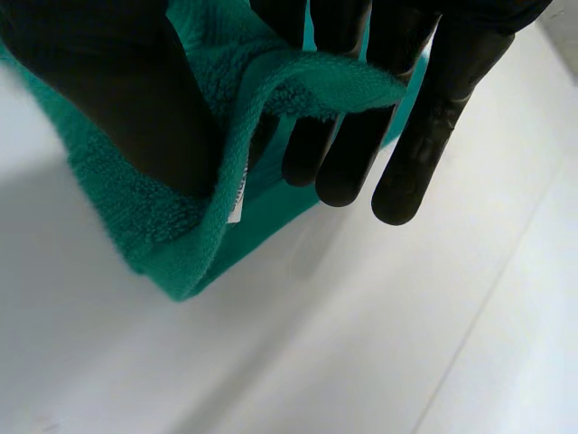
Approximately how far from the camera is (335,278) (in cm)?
18.4

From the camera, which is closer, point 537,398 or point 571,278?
point 537,398

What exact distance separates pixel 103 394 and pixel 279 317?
76 millimetres

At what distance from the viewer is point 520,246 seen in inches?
10.32

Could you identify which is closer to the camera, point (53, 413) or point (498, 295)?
point (53, 413)

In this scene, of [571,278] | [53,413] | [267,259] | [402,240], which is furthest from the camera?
[571,278]

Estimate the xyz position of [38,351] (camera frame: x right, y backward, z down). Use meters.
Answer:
(-0.089, -0.126, 0.049)

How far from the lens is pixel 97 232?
13.9 centimetres

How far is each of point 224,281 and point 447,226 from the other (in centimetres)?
15.4

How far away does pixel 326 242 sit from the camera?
0.19 metres

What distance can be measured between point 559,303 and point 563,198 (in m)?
0.10

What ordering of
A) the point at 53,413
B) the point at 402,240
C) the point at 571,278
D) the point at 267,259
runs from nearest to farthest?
the point at 53,413 < the point at 267,259 < the point at 402,240 < the point at 571,278

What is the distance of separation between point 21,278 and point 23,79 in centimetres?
7.7

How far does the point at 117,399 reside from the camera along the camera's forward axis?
13.4 cm

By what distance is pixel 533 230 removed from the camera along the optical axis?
0.905ft

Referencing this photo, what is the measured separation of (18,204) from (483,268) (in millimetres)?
257

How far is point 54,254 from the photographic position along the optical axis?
0.432 feet

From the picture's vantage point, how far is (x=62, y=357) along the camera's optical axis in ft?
0.42

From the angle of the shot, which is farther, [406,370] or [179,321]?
[406,370]

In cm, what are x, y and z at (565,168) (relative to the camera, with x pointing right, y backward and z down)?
(26.9, -33.8, -4.4)

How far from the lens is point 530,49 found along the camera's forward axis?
0.39 metres

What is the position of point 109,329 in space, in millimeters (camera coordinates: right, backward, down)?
(-67, -135, 44)

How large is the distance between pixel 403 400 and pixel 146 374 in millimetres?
128
